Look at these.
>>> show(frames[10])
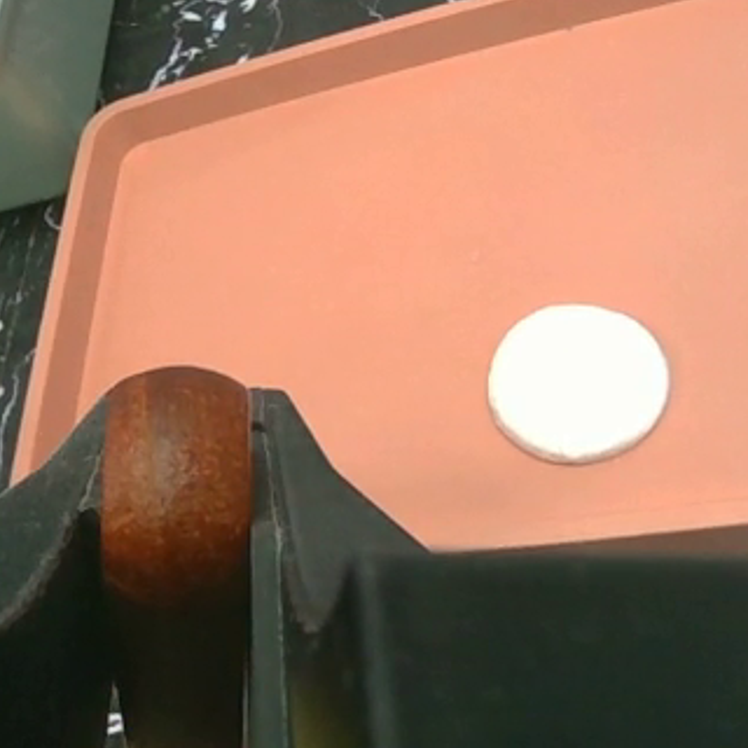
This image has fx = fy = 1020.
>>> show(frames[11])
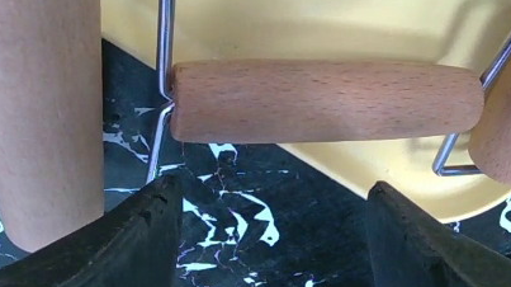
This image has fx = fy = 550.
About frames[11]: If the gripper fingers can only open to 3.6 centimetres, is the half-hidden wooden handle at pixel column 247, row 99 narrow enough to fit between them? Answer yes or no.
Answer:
Yes
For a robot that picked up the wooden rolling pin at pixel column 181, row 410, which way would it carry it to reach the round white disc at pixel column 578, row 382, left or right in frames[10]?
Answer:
Right
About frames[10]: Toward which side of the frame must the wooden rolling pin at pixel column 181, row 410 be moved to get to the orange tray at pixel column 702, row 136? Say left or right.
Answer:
Right
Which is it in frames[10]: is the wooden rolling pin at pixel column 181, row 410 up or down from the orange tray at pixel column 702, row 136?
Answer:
Down
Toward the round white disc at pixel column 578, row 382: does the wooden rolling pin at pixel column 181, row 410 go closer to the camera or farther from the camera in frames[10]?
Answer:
Farther
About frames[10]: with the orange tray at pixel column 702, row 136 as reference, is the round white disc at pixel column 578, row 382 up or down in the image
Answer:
Down
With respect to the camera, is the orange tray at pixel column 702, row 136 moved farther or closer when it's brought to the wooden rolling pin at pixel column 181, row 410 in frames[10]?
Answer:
Closer
